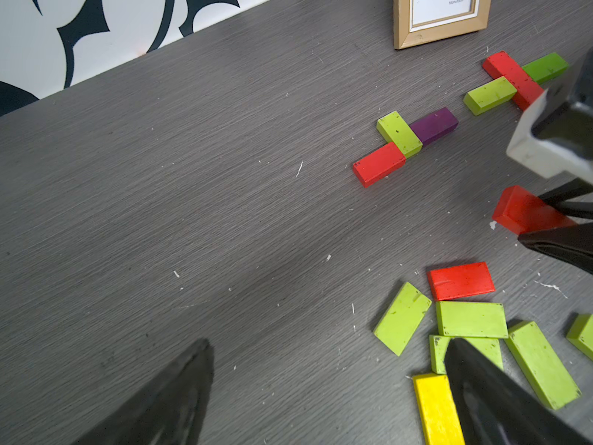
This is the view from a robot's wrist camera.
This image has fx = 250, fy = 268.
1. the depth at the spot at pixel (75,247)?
34.7cm
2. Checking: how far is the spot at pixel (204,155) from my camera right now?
36.2cm
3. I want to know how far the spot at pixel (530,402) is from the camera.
5.9cm
